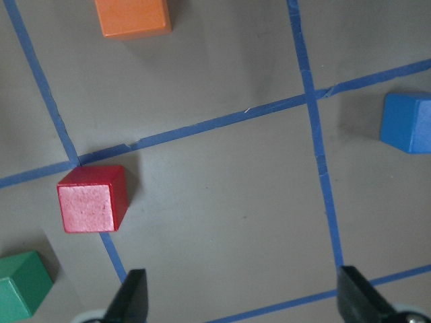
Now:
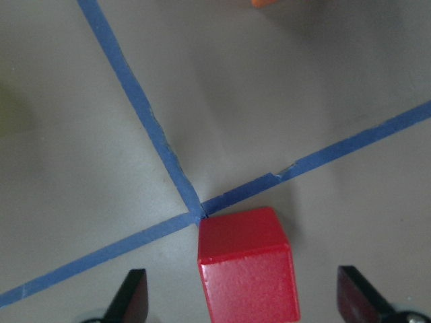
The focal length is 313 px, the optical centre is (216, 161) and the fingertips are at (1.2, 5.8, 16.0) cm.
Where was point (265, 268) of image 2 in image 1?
[97, 194]
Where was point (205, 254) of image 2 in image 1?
[64, 182]
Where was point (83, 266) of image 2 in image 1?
out of view
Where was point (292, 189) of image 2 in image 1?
[137, 156]
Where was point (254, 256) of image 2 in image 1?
[91, 186]
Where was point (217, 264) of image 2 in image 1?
[68, 188]
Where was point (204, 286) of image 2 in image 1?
[60, 201]
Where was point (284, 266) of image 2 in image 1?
[108, 194]
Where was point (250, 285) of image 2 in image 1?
[87, 203]
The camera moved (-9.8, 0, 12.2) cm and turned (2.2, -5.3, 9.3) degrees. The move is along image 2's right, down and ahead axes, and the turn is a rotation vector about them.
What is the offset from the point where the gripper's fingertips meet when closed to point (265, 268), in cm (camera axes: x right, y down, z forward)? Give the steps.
In image 1: (97, 194)
Lens distortion: small
With the camera's turn undone = (97, 194) rotated by (-2.2, 5.3, -9.3) degrees = (136, 221)
Shift in x = 136 - 265 = -129 px
Pixels from centre = 136 - 216 = -80 px
Depth = (focal length × move right - pixels from centre × move ahead) / shift = (313 × (-9.8) - (-80) × 12.2) / (-129) = (-3067.4 - (-976)) / (-129) = -2091.4 / (-129) = 16.2 cm
Right of the camera = (x - centre x) × depth / focal length = (265 - 216) × 16.2 / 313 = 2.5 cm
Down from the camera = (y - centre y) × depth / focal length = (268 - 161) × 16.2 / 313 = 5.5 cm
From the fingertips = (right, down, depth) - fingertips = (2.5, 5.5, 16.2) - (1.2, 5.8, 16.0) = (1.3, -0.3, 0.2) cm
Would closing now pinch that exact spot? yes
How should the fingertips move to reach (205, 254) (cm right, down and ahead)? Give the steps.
In image 1: (64, 182)
Lens distortion: small
With the camera's turn undone = (64, 182) rotated by (-2.2, 5.3, -9.3) degrees = (104, 214)
Shift in x = 104 - 205 = -101 px
Pixels from centre = 104 - 216 = -112 px
Depth = (focal length × move right - pixels from centre × move ahead) / shift = (313 × (-9.8) - (-112) × 12.2) / (-101) = (-3067.4 - (-1366.4)) / (-101) = -1701 / (-101) = 16.8 cm
Right of the camera = (x - centre x) × depth / focal length = (205 - 216) × 16.8 / 313 = -0.6 cm
Down from the camera = (y - centre y) × depth / focal length = (254 - 161) × 16.8 / 313 = 5.0 cm
From the fingertips = (right, down, depth) - fingertips = (-0.6, 5.0, 16.8) - (1.2, 5.8, 16.0) = (-1.8, -0.8, 0.8) cm
Would closing now pinch that exact spot? maybe
